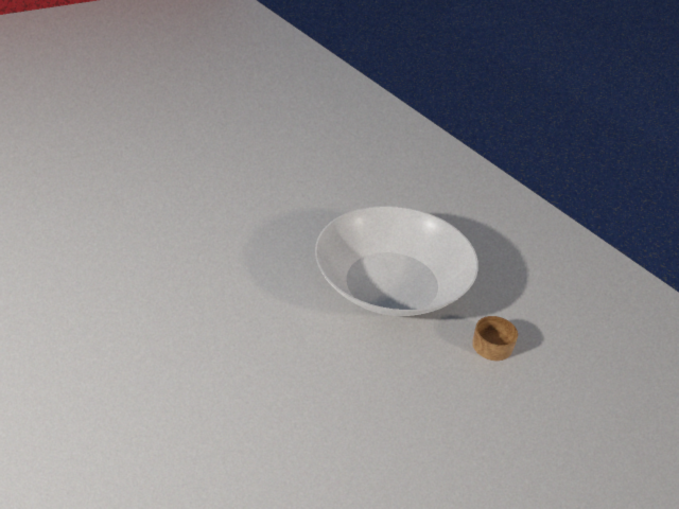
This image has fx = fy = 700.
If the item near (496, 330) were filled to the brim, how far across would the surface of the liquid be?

30 millimetres

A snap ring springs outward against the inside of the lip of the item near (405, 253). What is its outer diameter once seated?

129 millimetres

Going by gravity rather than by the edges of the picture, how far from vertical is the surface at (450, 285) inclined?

45 degrees

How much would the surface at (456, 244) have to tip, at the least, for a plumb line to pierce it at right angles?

55 degrees

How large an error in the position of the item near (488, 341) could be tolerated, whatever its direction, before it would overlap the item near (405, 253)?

23 millimetres

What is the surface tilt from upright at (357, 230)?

41 degrees

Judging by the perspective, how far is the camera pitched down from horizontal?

40 degrees

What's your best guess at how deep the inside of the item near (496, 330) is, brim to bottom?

14 millimetres

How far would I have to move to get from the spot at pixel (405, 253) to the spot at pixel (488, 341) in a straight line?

115 millimetres

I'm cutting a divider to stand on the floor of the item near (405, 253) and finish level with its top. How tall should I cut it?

31 millimetres

